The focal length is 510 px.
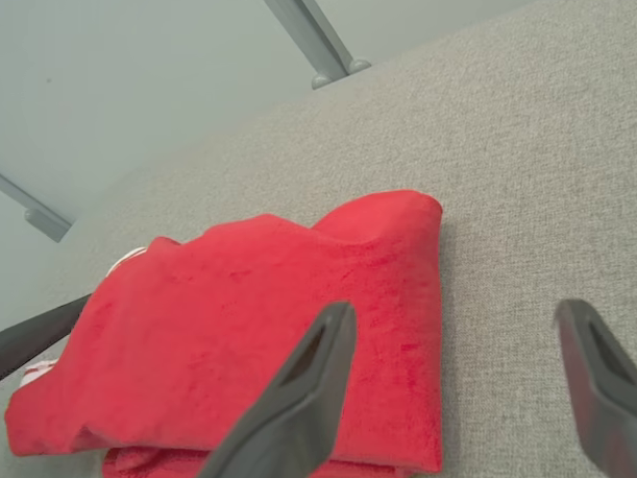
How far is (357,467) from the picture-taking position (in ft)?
0.631

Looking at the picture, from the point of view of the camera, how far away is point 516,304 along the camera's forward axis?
19.1 cm

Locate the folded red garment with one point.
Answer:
[271,351]

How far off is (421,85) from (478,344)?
0.219m

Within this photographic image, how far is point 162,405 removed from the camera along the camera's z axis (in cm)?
22.7

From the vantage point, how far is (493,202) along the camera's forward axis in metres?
0.232

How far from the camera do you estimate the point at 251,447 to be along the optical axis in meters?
0.076

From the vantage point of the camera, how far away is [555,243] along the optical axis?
7.73 inches

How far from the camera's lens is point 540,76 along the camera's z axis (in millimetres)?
274

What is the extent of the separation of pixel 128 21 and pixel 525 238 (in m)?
0.836

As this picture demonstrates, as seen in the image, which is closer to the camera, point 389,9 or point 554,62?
point 554,62

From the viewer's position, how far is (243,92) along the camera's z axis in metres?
0.919

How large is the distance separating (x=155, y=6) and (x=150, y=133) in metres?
0.287

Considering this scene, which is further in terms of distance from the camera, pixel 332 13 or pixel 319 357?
pixel 332 13

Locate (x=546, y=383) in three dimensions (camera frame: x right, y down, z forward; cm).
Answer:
(7.9, 5.1, 16.6)

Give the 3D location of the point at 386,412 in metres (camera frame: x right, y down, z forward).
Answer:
(0.023, 0.060, 0.174)

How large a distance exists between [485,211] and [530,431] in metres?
0.107

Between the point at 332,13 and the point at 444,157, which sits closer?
the point at 444,157
